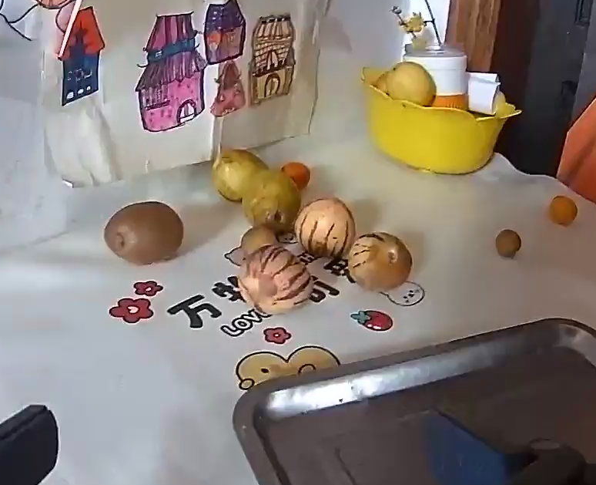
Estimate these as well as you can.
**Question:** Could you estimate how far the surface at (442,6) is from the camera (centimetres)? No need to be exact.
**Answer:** Approx. 77 centimetres.

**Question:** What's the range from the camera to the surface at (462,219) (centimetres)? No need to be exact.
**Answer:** Approx. 61 centimetres.

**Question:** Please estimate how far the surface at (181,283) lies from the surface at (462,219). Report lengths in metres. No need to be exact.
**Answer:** Approx. 0.32 metres.

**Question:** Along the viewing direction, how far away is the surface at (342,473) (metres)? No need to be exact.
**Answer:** Approx. 0.29 metres.

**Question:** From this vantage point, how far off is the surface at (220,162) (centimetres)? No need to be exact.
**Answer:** Approx. 55 centimetres.

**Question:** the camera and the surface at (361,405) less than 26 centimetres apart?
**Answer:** Nope.

